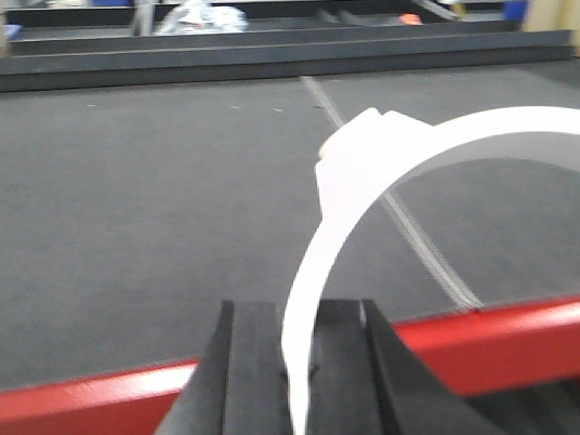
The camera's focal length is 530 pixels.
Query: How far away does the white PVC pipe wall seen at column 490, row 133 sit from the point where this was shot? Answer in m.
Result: 0.130 m.
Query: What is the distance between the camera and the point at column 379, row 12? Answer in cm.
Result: 210.1 cm.
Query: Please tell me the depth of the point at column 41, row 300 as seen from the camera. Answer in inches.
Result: 25.0 in.
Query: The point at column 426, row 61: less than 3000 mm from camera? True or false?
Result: True.
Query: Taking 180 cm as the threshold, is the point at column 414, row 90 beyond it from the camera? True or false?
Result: False.
